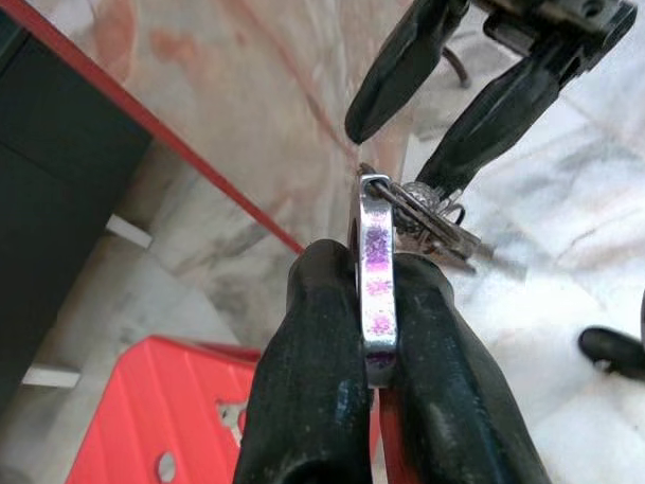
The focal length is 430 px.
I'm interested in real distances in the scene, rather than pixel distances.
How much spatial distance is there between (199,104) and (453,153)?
0.780 ft

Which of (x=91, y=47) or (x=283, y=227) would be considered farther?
(x=283, y=227)

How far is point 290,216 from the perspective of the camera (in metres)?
0.445

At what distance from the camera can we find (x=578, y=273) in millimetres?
781

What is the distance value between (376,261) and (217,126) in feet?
0.978

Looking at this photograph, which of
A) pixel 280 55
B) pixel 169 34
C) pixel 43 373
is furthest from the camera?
pixel 43 373

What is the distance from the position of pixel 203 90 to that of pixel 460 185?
0.245m

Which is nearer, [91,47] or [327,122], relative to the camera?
[91,47]

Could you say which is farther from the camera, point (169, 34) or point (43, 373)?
point (43, 373)

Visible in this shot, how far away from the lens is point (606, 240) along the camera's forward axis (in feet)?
2.577

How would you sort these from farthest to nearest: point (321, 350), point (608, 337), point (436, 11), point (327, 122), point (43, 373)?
point (43, 373) → point (608, 337) → point (327, 122) → point (436, 11) → point (321, 350)

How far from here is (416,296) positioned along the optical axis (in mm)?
72

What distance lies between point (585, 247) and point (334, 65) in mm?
592

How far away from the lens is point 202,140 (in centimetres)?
32.7

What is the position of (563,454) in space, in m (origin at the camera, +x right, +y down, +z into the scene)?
(0.388, 0.342, 0.679)

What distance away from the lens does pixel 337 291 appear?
73 mm

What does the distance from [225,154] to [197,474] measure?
0.342m

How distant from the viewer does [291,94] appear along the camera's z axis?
43.8 centimetres

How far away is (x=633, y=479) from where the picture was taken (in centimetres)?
64.2

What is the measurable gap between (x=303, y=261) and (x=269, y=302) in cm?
89.3

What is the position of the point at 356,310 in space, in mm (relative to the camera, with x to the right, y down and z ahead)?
(6, 11, 71)

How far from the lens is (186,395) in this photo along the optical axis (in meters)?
0.500

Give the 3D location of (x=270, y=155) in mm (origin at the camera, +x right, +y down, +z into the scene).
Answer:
(-49, -82, 409)
